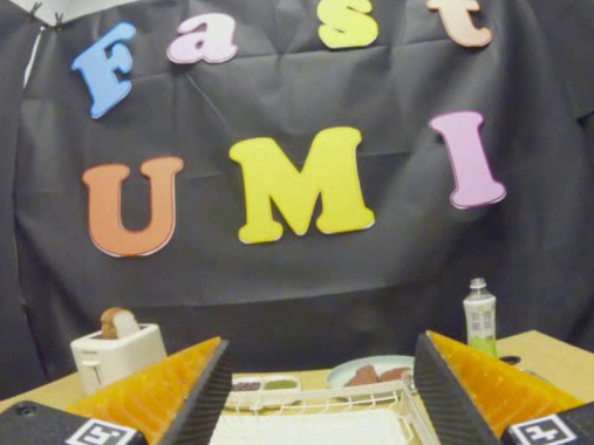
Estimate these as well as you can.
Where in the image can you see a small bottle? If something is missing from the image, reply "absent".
column 479, row 315
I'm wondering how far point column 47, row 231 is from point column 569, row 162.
I get 157.2 cm.
